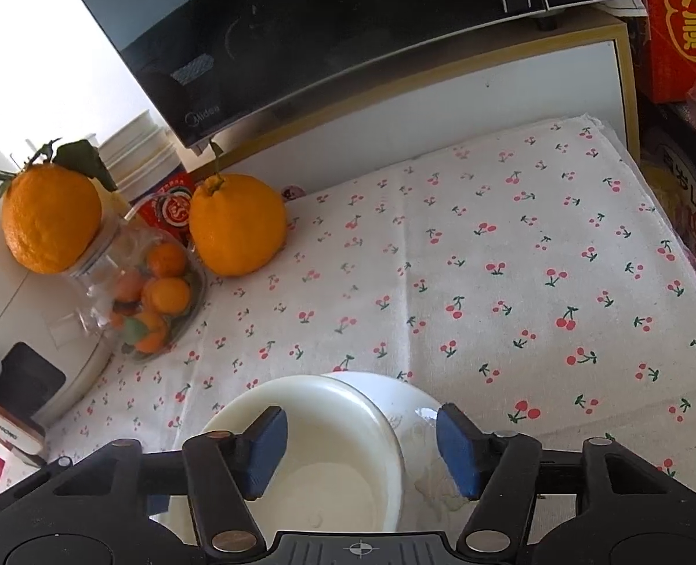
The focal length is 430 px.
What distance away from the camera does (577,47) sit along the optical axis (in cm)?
33.1

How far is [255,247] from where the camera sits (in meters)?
0.377

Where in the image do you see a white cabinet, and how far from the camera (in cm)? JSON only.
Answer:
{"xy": [448, 101], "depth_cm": 39.4}

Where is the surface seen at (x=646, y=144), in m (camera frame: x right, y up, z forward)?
(0.489, 0.239, 0.568)

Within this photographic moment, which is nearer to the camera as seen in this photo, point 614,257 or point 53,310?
point 614,257

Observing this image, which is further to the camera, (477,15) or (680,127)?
(680,127)

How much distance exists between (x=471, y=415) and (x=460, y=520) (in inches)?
2.58

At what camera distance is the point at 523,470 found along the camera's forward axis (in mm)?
73

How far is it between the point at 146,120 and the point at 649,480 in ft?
1.583

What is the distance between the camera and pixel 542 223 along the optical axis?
29.1 centimetres

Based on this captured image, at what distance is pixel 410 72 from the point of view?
38.4 centimetres

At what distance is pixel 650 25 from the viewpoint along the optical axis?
36.3 centimetres

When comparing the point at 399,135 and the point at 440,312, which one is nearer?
the point at 440,312

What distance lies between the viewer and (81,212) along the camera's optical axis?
0.309m

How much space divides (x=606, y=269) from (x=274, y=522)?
237 millimetres

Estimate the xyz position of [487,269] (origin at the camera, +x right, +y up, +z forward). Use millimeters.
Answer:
(95, 9, 286)

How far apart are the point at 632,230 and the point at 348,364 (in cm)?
21.4

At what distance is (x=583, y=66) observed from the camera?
34.2cm
